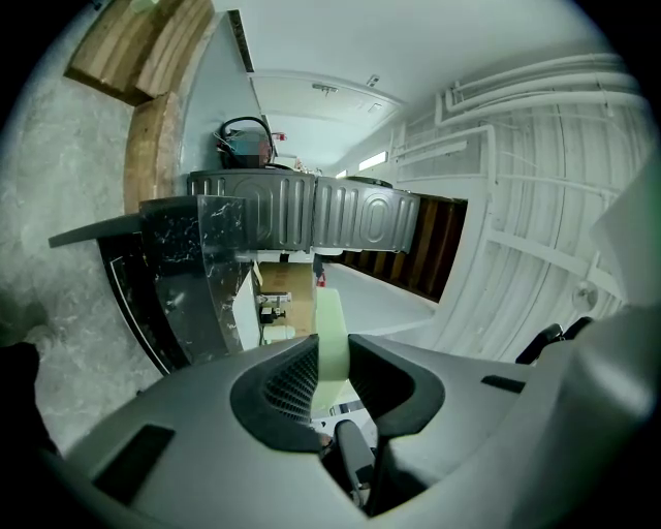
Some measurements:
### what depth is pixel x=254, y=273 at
Along the camera's viewing axis, pixel x=254, y=273 is 691 mm out.

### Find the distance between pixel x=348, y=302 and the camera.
From where the picture was taken, pixel x=348, y=302 is about 1976 mm away.

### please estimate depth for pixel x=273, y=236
The distance from the camera to pixel x=273, y=236 is 1007 mm.

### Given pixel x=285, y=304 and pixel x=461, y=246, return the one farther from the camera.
Between pixel x=285, y=304 and pixel x=461, y=246, the greater distance from the camera belongs to pixel x=461, y=246.

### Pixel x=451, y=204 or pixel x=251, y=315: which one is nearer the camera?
Of pixel x=451, y=204 and pixel x=251, y=315, the one in front from the camera's view is pixel x=251, y=315.

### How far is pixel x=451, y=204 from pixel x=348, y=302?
Measured point to point, pixel x=451, y=204 and pixel x=348, y=302 are 1753 mm apart.

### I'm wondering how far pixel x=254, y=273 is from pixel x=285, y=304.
Pixel x=254, y=273 lies at a distance from pixel x=285, y=304 of about 280 mm.

